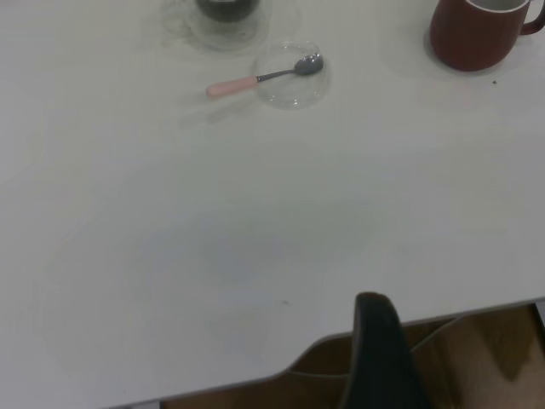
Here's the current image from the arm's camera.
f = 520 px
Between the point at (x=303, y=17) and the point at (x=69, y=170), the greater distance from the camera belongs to the point at (x=303, y=17).
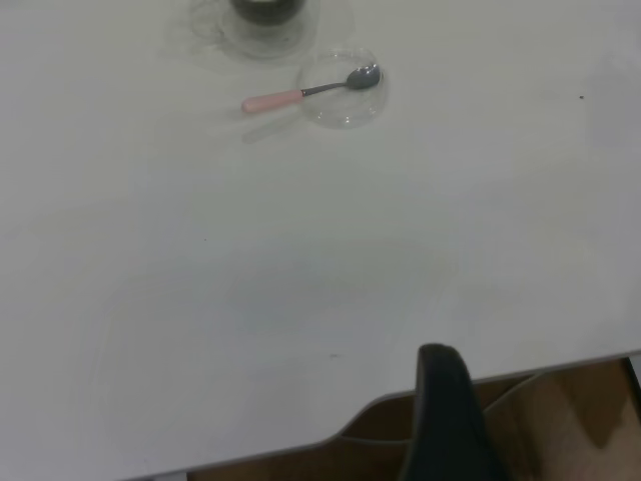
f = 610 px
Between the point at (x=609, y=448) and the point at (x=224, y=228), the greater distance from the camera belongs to the point at (x=609, y=448).
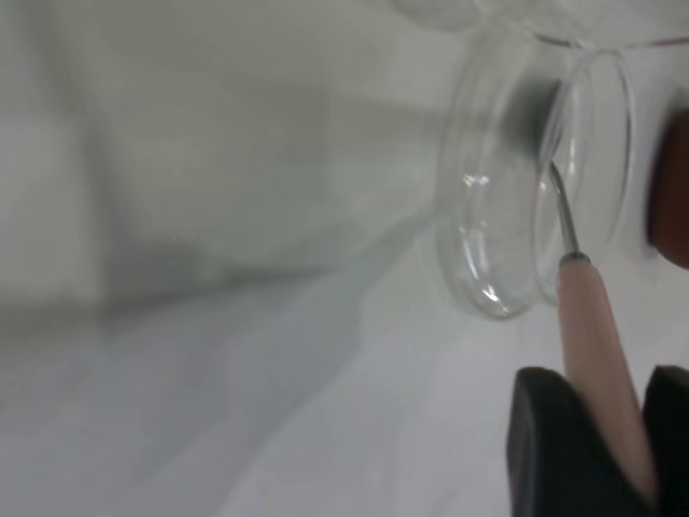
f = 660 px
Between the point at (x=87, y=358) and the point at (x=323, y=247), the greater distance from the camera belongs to the point at (x=323, y=247).
